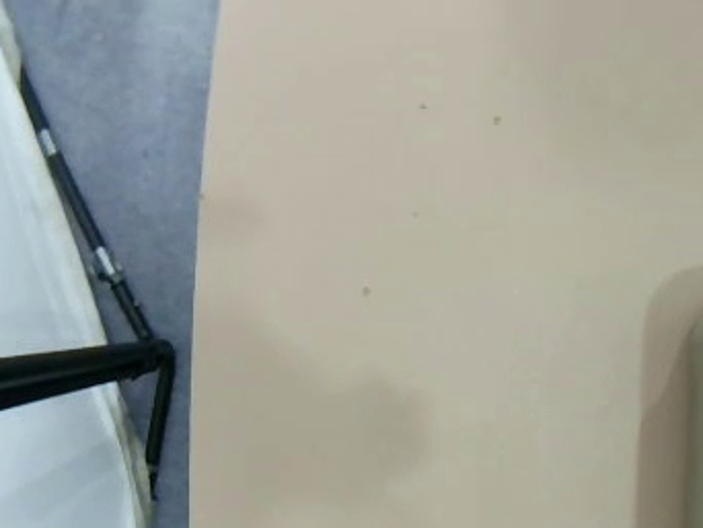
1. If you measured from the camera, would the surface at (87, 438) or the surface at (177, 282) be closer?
The surface at (87, 438)
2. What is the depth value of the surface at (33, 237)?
44.3 inches
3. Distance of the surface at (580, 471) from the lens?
12.5 inches
